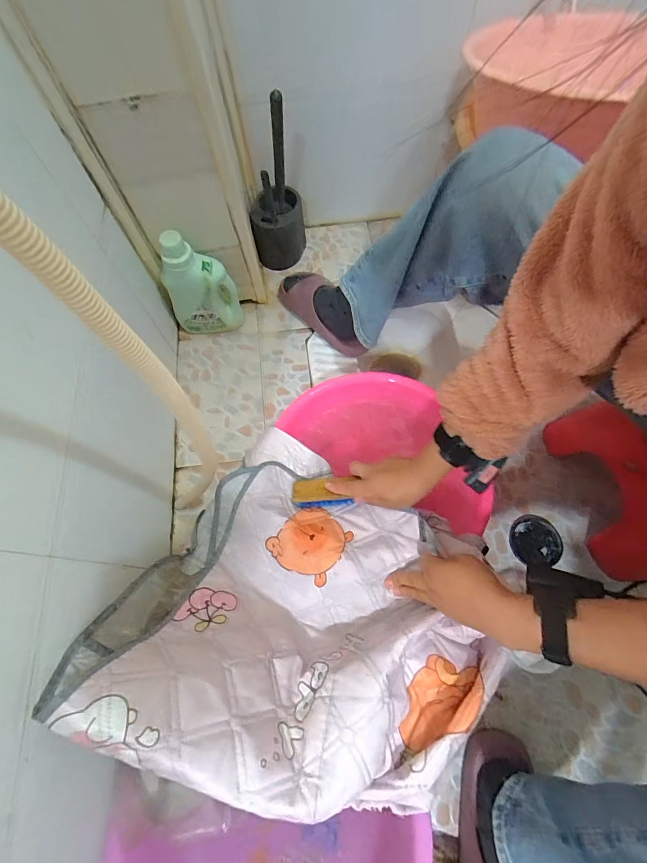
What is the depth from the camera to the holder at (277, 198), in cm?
78.1
